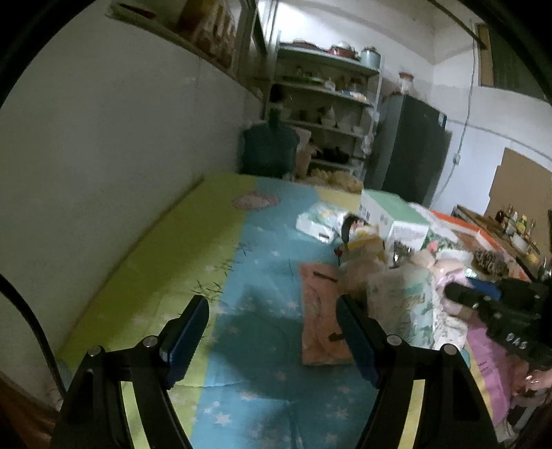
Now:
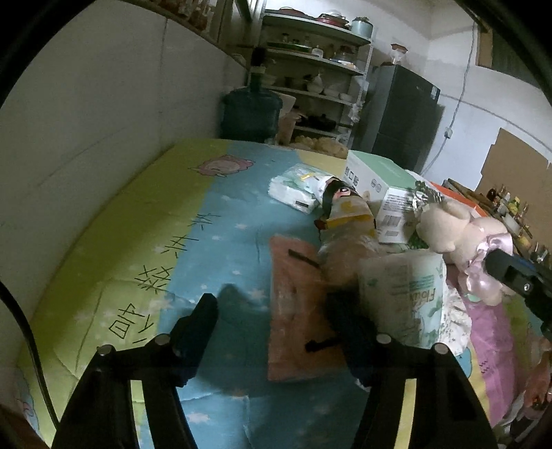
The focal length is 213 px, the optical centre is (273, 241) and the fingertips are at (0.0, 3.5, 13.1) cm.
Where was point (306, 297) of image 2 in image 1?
[328, 303]
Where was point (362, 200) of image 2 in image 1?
[373, 229]
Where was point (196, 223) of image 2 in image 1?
[239, 250]
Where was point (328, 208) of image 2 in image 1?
[346, 239]
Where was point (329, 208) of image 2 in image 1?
[347, 239]
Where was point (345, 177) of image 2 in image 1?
[359, 212]
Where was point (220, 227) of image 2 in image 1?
[259, 253]
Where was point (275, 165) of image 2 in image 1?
[299, 201]
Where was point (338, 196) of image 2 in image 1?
[354, 226]
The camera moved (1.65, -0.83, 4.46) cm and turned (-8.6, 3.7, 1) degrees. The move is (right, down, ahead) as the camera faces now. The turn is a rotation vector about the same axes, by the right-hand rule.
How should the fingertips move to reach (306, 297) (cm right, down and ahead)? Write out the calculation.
In image 1: (328, 303)
Lens distortion: too large to triangulate
Depth by eye ≈ 11.6 cm
Right of the camera ≈ 1.9 cm
Down from the camera ≈ 3.2 cm
From the fingertips = (right, down, depth) - fingertips = (1.9, 3.2, 11.6) - (0.0, 3.5, 13.1) = (1.9, -0.3, -1.5) cm
Is that point where the fingertips would close? yes
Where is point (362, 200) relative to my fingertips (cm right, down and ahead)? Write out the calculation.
In image 1: (373, 229)
Lens distortion: small
Without the rotation = (373, 229) rotated by (8.6, -3.7, -1) degrees = (358, 196)
Disparity in x = 358 - 362 = -4 px, too small to triangulate
Depth by eye ≈ 15.4 cm
Right of the camera ≈ 6.9 cm
Down from the camera ≈ -3.2 cm
From the fingertips = (right, down, depth) - fingertips = (6.9, -3.2, 15.4) - (0.0, 3.5, 13.1) = (6.9, -6.7, 2.3) cm
Is that point where the fingertips would close? no
